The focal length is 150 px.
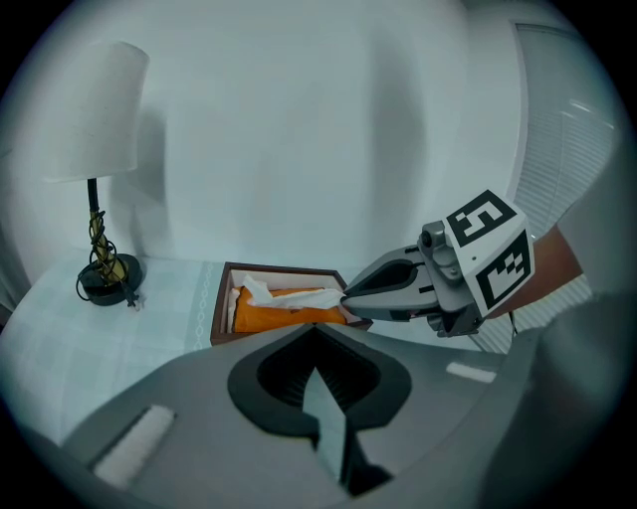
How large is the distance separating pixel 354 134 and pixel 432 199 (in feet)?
1.527

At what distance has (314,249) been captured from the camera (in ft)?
1.431

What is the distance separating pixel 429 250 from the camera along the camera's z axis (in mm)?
135

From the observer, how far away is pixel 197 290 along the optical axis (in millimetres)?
247

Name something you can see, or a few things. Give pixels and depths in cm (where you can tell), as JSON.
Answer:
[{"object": "box", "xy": [224, 302], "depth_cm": 15.2}, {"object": "tissue", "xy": [288, 292]}]

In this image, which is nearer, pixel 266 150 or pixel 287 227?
pixel 266 150

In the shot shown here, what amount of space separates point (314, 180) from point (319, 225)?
0.119 metres

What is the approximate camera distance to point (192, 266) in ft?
0.944

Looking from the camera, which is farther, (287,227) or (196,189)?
(287,227)

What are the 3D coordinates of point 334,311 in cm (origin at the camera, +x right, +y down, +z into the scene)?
(2.4, 8.5, 21.0)

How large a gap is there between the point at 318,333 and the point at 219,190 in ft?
1.053

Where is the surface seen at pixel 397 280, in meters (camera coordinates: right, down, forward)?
(0.102, 0.035, 0.178)

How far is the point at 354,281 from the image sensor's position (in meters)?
0.188

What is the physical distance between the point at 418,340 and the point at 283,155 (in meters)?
0.541

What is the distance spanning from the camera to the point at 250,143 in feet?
0.787

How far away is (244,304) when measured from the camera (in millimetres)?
168

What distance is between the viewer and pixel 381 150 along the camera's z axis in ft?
1.135

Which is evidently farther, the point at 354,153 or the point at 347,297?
the point at 354,153
